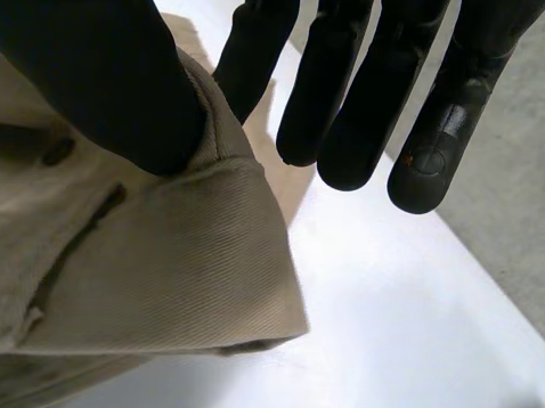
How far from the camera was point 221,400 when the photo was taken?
247 mm

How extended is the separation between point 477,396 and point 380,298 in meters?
0.132

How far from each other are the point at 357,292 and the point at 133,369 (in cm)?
22.8

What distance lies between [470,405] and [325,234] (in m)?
0.202

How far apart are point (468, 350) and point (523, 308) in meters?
0.258

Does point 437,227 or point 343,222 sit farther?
point 437,227

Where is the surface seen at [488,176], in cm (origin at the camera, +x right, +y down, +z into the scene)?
(31.7, -4.1, 65.1)

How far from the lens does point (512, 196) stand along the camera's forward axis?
639 mm

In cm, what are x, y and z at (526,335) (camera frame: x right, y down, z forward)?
(35.1, 18.2, 61.2)

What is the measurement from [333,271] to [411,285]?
4.88 inches

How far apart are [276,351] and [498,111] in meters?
0.513

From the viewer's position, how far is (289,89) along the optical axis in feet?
1.994

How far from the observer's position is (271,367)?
284 mm

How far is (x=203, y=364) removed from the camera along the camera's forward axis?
25.5 cm

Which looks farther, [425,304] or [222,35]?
[222,35]

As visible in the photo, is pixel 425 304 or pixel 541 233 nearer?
pixel 425 304

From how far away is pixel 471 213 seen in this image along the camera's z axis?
0.674 metres

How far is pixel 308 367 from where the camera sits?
0.304 m

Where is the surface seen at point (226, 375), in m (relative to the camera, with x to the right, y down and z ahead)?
(-0.026, 0.099, 0.259)

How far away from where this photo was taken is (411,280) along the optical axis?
48.2 cm

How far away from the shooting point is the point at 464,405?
396 mm
